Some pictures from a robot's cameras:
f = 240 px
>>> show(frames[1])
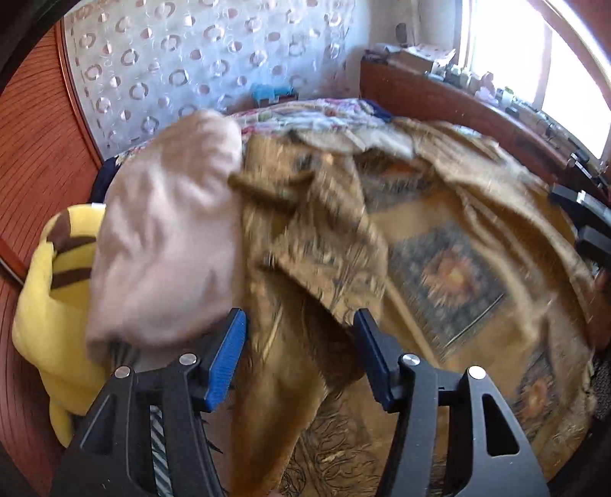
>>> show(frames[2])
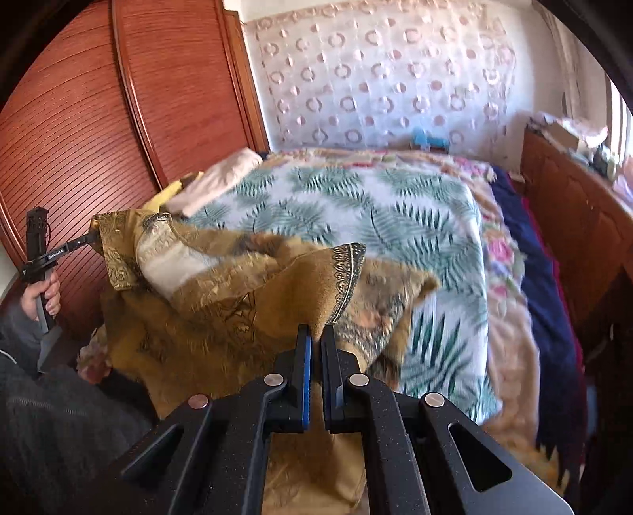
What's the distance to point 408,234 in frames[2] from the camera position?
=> about 27.7 centimetres
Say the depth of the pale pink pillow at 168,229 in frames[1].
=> about 15.6 centimetres
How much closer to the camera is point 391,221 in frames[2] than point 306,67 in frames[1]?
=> 112.5 centimetres
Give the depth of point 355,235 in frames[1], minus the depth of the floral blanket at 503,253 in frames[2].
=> -42.5 centimetres
